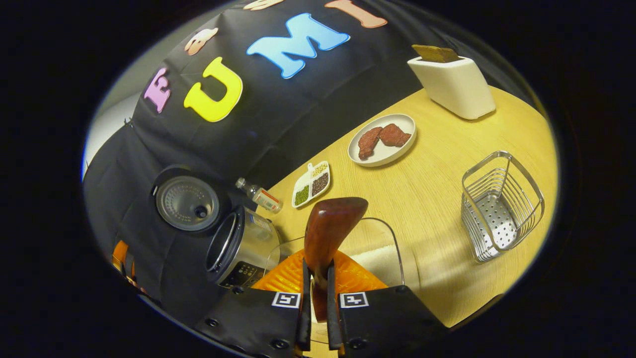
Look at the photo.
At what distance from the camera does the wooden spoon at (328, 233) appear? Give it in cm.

approx. 8.3 cm

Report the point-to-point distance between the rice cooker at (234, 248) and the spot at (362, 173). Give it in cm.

approx. 35.8 cm

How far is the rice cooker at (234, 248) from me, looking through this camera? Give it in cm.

approx. 25.0 cm

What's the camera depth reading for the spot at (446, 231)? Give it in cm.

approx. 16.7 cm

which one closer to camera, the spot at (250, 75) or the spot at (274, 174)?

the spot at (250, 75)

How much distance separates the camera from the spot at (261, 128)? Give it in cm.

approx. 64.1 cm

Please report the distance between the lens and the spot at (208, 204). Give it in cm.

approx. 38.0 cm

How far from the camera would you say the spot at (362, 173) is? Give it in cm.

approx. 40.1 cm

